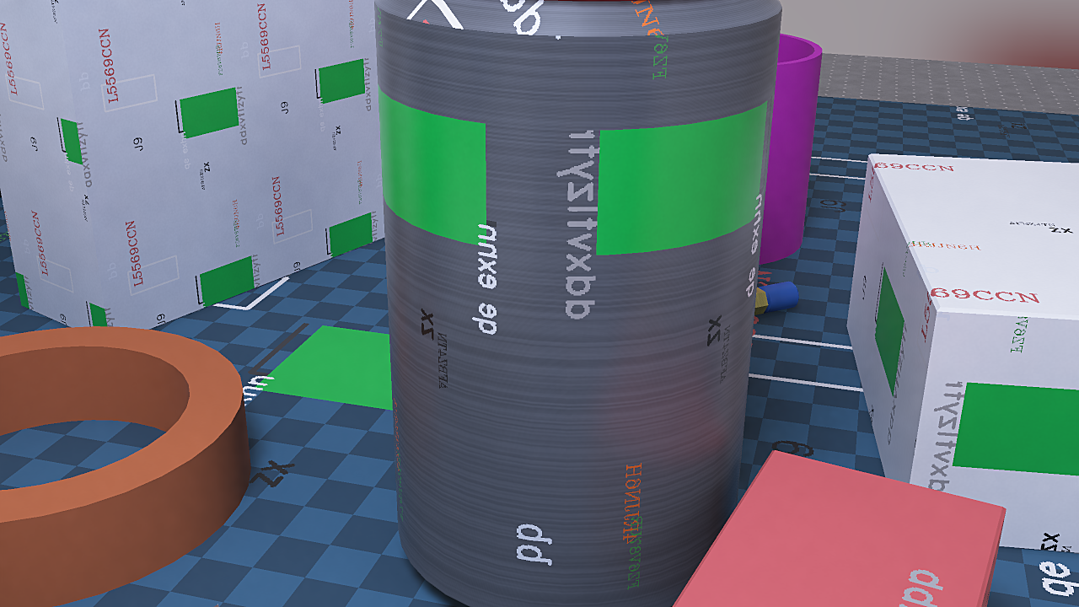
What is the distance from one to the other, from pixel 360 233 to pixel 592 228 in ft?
0.888

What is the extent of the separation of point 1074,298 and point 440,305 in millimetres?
150

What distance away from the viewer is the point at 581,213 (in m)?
0.213

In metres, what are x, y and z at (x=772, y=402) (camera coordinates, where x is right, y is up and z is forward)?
(0.071, -0.030, 0.356)

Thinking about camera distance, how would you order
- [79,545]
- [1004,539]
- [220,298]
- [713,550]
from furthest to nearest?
[220,298] → [1004,539] → [79,545] → [713,550]

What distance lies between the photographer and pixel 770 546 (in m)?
0.226

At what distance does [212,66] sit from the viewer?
0.393 meters

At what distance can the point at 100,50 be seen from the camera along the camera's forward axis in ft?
1.174

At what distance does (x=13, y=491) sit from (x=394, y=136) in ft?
0.401

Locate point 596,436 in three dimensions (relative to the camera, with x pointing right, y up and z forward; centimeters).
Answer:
(1.1, -2.6, 23.2)

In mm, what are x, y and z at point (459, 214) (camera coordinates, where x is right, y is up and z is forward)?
(-15, 17, 220)

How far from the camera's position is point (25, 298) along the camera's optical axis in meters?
0.412

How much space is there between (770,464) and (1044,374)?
7.0 cm

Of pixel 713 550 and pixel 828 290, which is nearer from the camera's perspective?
pixel 713 550

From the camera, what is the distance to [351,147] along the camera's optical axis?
456 mm

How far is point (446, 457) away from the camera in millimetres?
244

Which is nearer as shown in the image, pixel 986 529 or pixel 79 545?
pixel 986 529

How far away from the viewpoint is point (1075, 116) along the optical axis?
0.685 metres

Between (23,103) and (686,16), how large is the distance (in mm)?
254

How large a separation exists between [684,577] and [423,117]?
115mm

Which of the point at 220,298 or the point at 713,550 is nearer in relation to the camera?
the point at 713,550

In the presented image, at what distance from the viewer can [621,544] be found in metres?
0.243

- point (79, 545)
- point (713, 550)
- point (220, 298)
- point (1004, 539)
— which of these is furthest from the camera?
point (220, 298)
